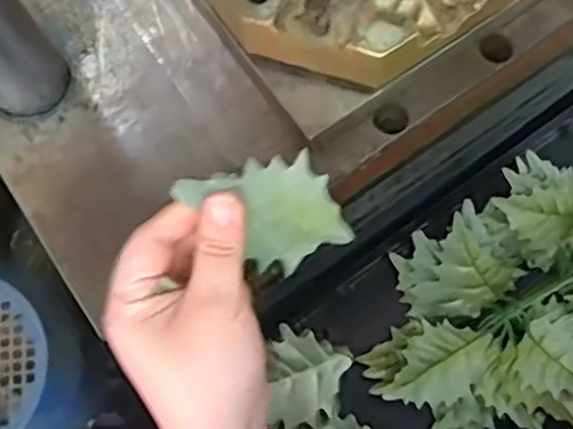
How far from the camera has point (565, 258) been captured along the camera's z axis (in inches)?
18.73

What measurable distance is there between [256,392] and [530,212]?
281 mm

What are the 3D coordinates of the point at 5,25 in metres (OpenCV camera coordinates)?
(-0.147, -0.100, 0.356)

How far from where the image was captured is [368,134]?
1.293 feet

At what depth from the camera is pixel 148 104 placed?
412mm

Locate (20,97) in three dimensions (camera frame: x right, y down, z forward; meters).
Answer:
(-0.158, -0.070, 0.404)

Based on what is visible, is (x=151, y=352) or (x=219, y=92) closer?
(x=151, y=352)

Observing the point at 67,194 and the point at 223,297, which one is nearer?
the point at 223,297

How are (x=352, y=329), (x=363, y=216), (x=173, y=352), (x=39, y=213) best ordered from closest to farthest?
1. (x=173, y=352)
2. (x=39, y=213)
3. (x=363, y=216)
4. (x=352, y=329)

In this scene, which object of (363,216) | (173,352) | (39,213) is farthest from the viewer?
(363,216)

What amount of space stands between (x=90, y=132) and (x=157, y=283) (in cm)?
14.7

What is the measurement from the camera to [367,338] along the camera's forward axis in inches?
19.30

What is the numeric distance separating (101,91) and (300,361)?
209 millimetres

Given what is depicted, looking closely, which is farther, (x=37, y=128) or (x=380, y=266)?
(x=380, y=266)

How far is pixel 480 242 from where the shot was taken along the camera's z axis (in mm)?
490

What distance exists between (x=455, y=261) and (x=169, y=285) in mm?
247

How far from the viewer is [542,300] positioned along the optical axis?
1.594 feet

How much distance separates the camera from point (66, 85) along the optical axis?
41.8 cm

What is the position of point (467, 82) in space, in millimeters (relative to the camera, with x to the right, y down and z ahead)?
(115, -84, 408)

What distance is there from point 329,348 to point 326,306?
90 mm

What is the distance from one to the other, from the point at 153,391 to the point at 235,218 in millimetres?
85

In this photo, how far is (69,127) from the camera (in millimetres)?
410

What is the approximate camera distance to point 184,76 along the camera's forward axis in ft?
1.362
